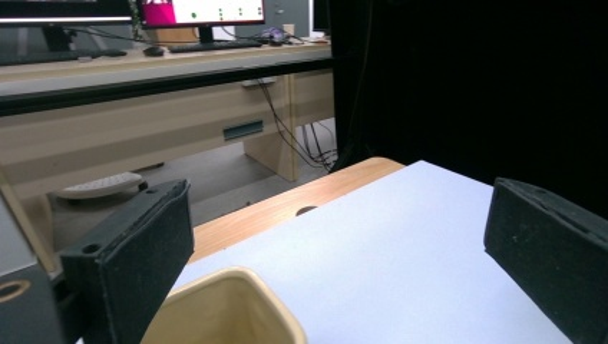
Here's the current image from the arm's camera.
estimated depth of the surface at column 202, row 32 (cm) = 158.5
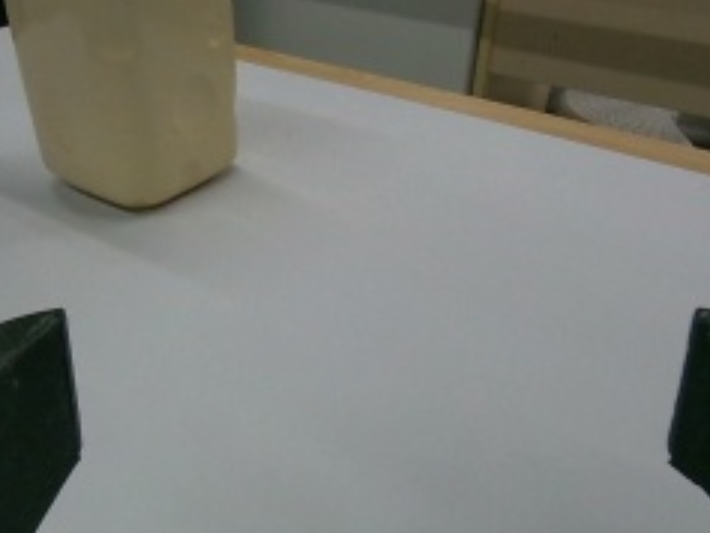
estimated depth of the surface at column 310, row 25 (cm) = 164.7
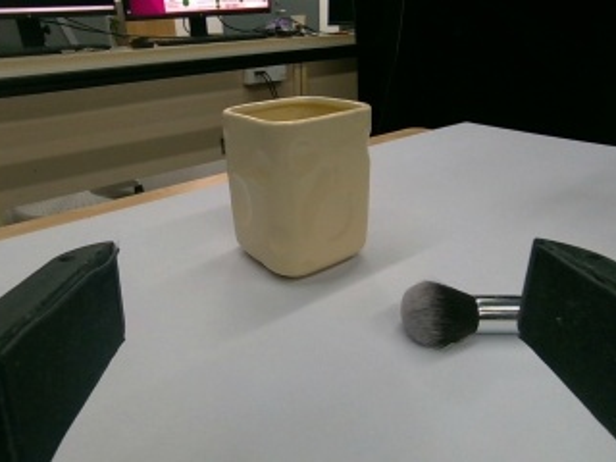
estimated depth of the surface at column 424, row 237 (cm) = 34.6
